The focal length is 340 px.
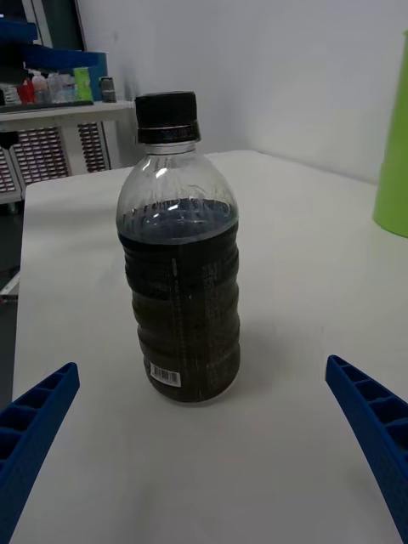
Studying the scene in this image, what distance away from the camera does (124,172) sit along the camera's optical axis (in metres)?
0.81

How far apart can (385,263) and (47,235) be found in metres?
0.45

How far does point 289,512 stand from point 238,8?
3.305ft

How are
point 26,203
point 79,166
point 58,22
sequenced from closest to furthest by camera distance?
point 26,203 < point 79,166 < point 58,22

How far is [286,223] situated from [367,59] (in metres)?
0.34

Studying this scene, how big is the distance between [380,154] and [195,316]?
0.55 meters

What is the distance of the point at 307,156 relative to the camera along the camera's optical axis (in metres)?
0.74

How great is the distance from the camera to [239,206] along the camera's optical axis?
54.8 centimetres

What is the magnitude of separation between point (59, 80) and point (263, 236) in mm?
1472

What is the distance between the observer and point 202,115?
3.675 ft

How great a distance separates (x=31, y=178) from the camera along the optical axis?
8.894 feet

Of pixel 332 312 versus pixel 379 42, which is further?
pixel 379 42

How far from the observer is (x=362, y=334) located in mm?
270

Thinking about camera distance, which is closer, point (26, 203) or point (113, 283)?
point (113, 283)

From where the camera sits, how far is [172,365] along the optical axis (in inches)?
8.10

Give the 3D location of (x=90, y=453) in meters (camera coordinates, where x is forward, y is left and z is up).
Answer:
(0.197, 0.065, -0.107)

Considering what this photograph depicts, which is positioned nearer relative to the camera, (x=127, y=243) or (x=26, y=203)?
(x=127, y=243)

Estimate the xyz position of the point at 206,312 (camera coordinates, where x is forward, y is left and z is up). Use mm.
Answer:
(188, -3, -21)

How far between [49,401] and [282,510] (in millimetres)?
130

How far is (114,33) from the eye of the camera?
5.771 feet

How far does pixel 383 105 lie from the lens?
0.55 metres

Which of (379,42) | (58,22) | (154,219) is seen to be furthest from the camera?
(58,22)

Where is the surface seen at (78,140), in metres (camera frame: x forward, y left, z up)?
(1.420, 0.521, 0.573)
